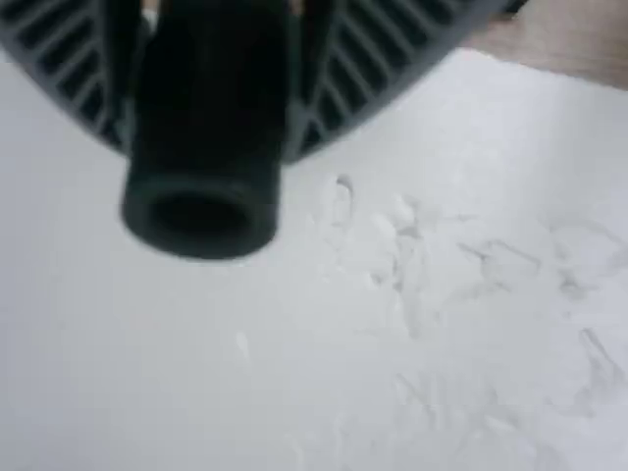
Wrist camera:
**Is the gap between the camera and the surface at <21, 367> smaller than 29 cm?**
Yes.

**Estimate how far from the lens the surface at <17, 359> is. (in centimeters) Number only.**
23.1

